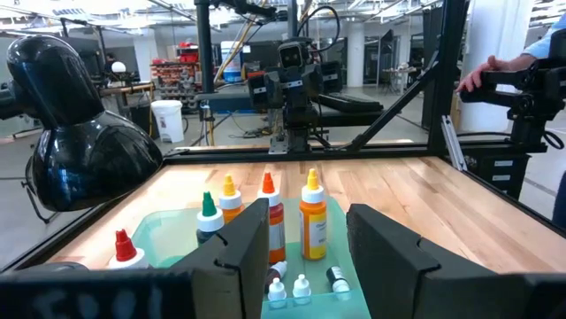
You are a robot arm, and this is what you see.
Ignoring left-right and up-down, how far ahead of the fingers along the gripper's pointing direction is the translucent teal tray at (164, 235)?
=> 22.5 centimeters
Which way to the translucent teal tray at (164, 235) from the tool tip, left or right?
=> left
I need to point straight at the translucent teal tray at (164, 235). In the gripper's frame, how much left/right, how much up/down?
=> 17.1 centimeters to the left / 16.3 centimeters down
